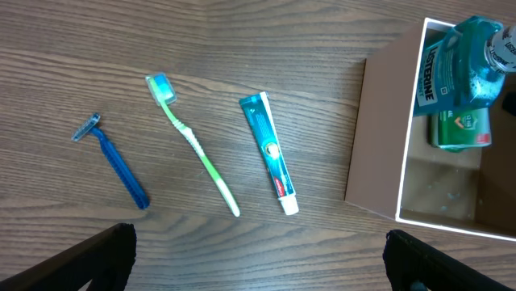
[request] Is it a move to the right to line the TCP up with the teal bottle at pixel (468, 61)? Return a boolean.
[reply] true
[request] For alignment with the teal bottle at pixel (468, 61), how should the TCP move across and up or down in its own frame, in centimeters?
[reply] right: 16.6 centimeters; up: 4.3 centimeters
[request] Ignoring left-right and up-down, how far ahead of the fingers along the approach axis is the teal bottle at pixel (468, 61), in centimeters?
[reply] 14.3 centimeters
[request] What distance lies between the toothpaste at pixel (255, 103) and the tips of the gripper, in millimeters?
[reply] 229 millimeters
